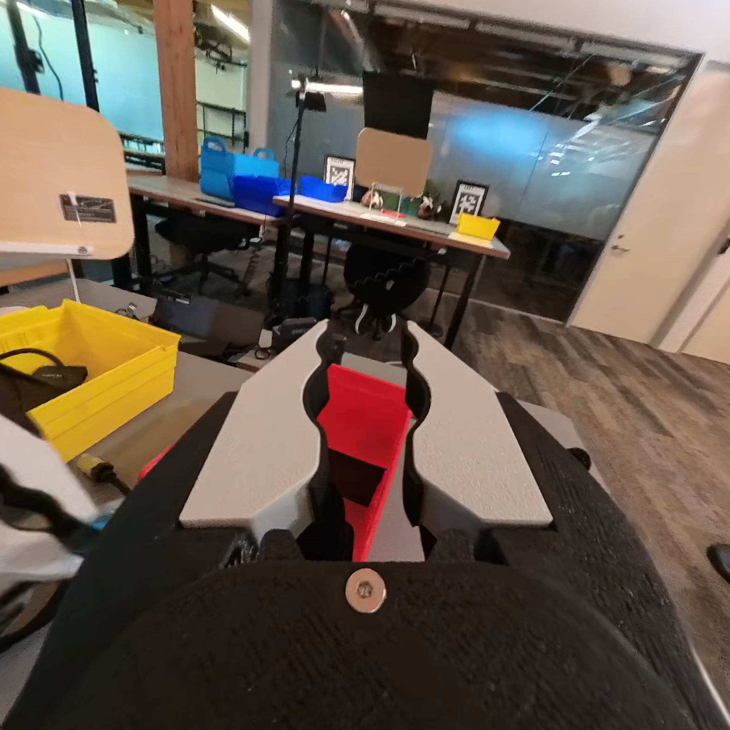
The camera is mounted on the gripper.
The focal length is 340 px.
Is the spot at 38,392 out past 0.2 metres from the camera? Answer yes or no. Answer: yes
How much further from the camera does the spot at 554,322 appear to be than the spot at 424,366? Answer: It's 3.76 metres farther away.
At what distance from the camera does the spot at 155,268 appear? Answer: Roughly 2.66 metres.
